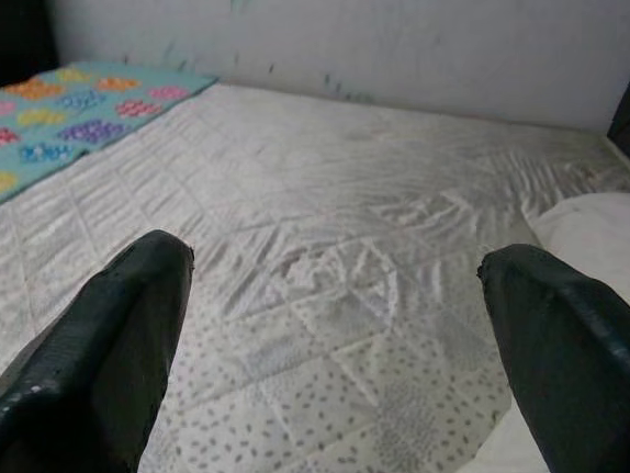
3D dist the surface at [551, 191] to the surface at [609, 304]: 41 inches
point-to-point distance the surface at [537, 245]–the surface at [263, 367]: 22 inches
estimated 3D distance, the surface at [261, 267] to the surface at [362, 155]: 20 inches
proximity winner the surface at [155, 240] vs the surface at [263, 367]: the surface at [155, 240]
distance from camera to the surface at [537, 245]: 31 inches
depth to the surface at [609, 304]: 3 inches
